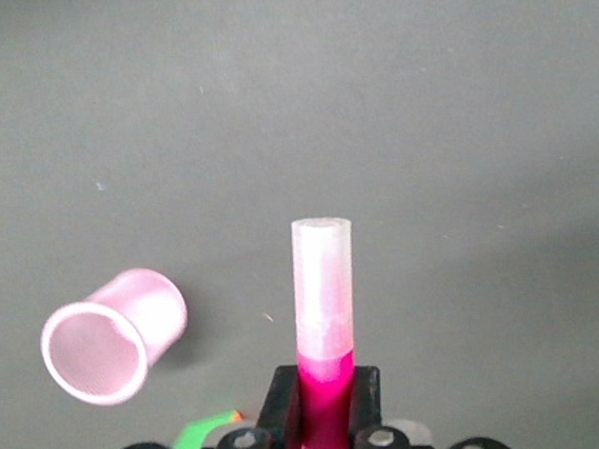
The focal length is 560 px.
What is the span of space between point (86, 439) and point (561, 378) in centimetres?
50.1

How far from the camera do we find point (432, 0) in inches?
17.58

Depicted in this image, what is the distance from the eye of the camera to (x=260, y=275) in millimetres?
541

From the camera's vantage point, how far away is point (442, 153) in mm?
478

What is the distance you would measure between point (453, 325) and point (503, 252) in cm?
8.5

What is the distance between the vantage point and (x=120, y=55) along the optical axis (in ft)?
1.674

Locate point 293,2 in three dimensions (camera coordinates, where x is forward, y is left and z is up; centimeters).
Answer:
(46.9, 0.4, 18.9)

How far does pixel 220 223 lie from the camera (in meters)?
0.535

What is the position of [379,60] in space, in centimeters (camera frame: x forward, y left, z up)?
(46.8, -6.9, 14.0)

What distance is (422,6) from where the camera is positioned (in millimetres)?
449

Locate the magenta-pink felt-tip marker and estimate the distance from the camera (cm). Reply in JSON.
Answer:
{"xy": [323, 309], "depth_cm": 14.7}

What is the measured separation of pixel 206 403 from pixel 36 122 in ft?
1.054

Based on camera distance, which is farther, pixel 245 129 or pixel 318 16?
pixel 245 129

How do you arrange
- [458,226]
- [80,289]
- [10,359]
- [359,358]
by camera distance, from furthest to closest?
1. [10,359]
2. [80,289]
3. [359,358]
4. [458,226]

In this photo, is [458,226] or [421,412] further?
[421,412]

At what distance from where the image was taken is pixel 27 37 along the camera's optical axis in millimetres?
523

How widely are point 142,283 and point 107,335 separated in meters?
0.054

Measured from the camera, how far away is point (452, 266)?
50.2 centimetres
